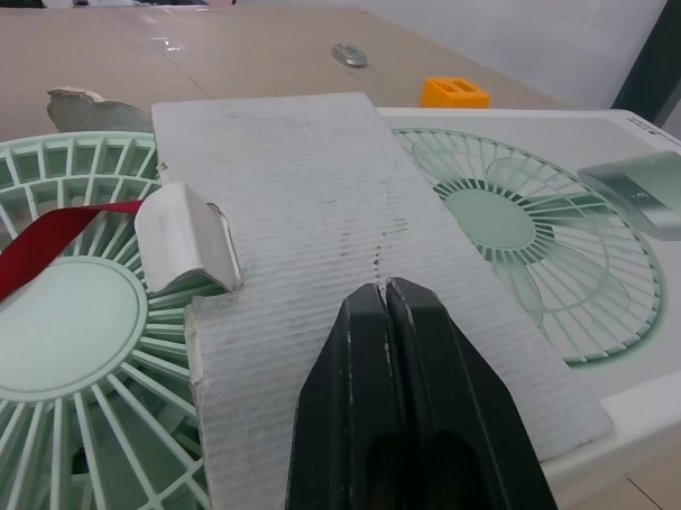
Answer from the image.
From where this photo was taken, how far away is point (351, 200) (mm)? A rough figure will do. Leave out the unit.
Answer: 132
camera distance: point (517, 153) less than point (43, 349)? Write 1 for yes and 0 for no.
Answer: 0
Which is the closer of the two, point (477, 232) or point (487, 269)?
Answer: point (487, 269)
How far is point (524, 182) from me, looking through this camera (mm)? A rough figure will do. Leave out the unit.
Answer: 172
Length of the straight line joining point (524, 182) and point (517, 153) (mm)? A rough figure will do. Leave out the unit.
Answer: 25
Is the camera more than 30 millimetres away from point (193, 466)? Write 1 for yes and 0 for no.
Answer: 1
